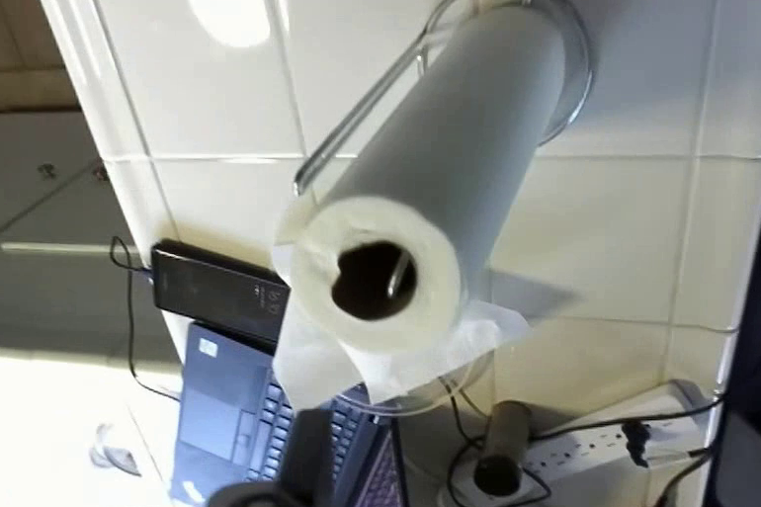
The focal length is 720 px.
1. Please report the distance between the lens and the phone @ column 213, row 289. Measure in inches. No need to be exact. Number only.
28
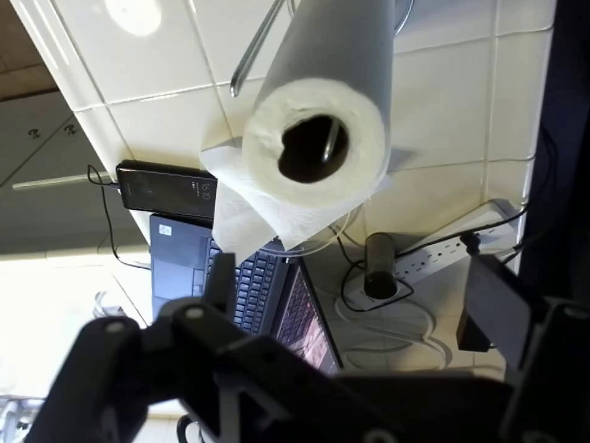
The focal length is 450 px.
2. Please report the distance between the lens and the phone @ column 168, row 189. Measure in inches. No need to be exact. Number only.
26
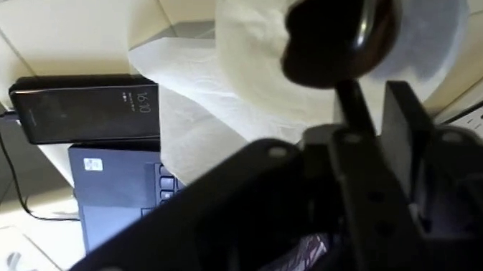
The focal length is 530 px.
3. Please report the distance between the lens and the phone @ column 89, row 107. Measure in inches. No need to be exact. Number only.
21
